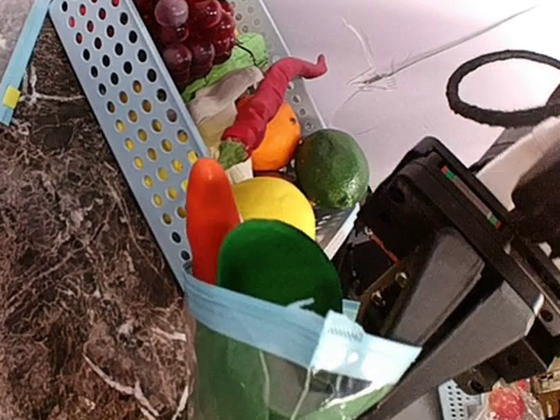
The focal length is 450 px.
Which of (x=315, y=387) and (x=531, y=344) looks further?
(x=531, y=344)

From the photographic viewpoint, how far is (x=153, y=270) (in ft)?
1.04

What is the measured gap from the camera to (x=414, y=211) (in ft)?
0.51

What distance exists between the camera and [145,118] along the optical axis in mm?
285

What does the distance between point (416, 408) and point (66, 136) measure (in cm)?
65.5

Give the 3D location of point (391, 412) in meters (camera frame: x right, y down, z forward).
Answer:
(0.036, 0.062, 0.129)

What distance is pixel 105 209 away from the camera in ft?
0.97

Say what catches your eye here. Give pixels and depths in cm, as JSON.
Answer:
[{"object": "zipper", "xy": [262, 326], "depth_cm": 12.3}]

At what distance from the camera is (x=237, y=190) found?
312 millimetres

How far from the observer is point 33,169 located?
25.6cm

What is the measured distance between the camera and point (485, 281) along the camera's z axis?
0.465 ft

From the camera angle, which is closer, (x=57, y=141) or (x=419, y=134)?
(x=57, y=141)

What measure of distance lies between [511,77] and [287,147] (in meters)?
0.43

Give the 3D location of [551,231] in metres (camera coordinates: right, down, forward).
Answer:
(0.080, 0.006, 0.118)

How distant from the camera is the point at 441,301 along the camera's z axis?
136mm

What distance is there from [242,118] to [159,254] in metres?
0.12

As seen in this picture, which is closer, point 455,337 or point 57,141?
point 455,337

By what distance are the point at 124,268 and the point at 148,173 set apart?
0.07 m
